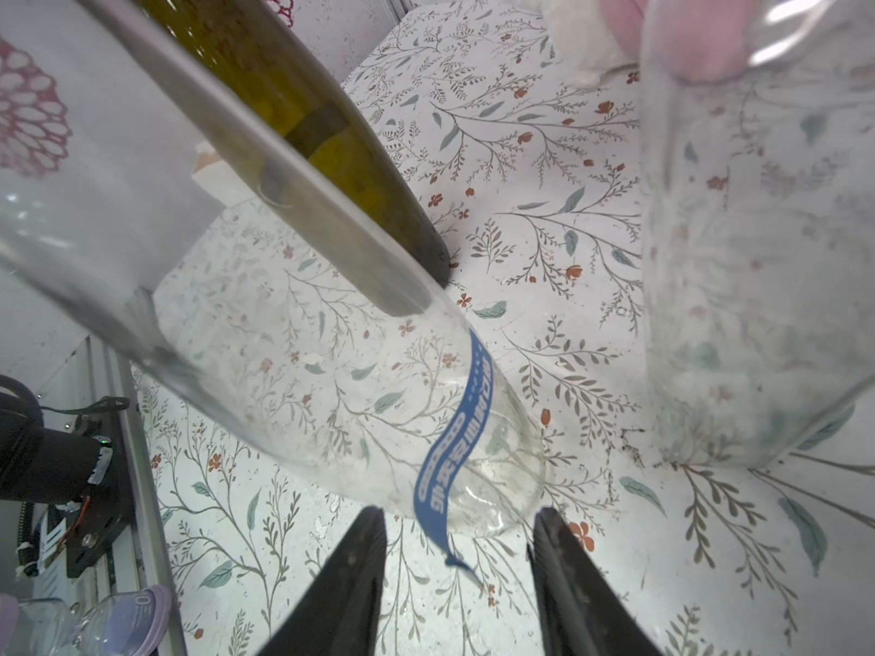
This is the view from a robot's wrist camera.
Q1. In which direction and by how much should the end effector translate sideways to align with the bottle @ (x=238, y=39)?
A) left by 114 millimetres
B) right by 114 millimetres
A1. A

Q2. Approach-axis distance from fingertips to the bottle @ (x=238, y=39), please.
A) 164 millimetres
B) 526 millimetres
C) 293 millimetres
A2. A

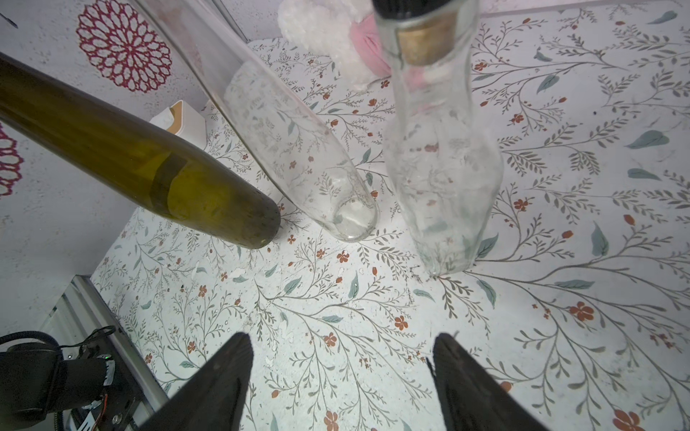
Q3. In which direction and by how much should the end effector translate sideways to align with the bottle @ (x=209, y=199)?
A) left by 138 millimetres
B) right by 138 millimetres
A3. A

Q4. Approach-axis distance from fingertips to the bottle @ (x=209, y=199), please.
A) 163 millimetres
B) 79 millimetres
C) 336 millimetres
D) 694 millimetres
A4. A

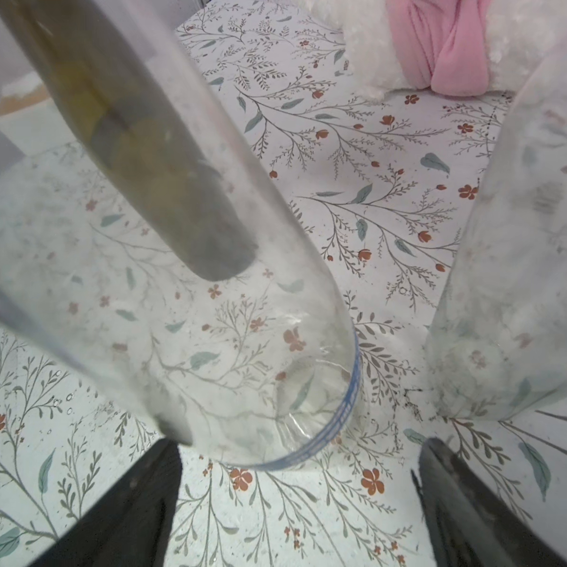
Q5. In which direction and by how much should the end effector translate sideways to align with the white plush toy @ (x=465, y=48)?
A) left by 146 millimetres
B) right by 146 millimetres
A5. B

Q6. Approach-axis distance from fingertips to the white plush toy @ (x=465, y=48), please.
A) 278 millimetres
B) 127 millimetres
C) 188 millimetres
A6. A

